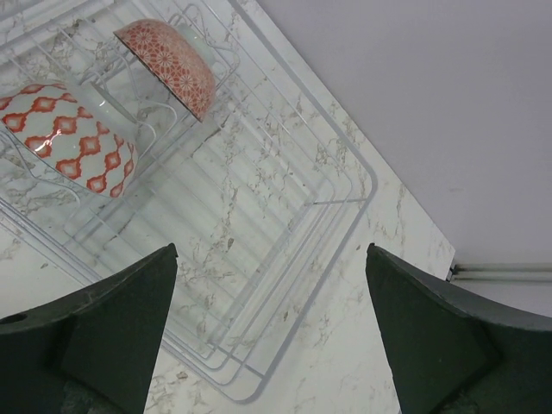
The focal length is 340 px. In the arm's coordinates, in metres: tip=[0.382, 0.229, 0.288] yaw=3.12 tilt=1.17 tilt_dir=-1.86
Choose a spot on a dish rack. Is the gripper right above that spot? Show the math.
Dish rack: at (260, 191)
Where the gripper would land: (143, 273)
Offset right in the image ≈ 0.146 m
Offset up in the image ≈ 0.114 m
Image right, in the arm's axes = (cos(yaw), sin(yaw)) = (cos(3.12), sin(3.12)) = (-1.000, 0.022)
Image up, in the arm's axes = (-sin(yaw), cos(yaw)) = (-0.022, -1.000)
Move = offset right × image right + offset up × image up = 0.146 × (-1.000, 0.022) + 0.114 × (-0.022, -1.000) = (-0.149, -0.111) m
Goal = tip + move = (0.382, 0.229) + (-0.149, -0.111) = (0.233, 0.118) m
Distance to move = √((-0.149)² + (-0.111)²) = 0.186 m
Lined up (within 0.02 m)? 0.186 ≥ 0.02, so no
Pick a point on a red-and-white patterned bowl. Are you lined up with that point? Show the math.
Red-and-white patterned bowl: at (152, 39)
Where the gripper would land: (143, 273)
Offset right in the image ≈ -0.034 m, after correcting for the viewing angle (in raw pixels, the point is right of the landing spot)
Offset up in the image ≈ 0.198 m
Image right, in the arm's axes = (cos(yaw), sin(yaw)) = (cos(3.12), sin(3.12)) = (-1.000, 0.022)
Image up, in the arm's axes = (-sin(yaw), cos(yaw)) = (-0.022, -1.000)
Move = offset right × image right + offset up × image up = -0.034 × (-1.000, 0.022) + 0.198 × (-0.022, -1.000) = (0.030, -0.199) m
Goal = tip + move = (0.382, 0.229) + (0.030, -0.199) = (0.412, 0.030) m
Distance to move = √(0.030² + (-0.199)²) = 0.201 m
Lined up (within 0.02 m)? 0.201 ≥ 0.02, so no
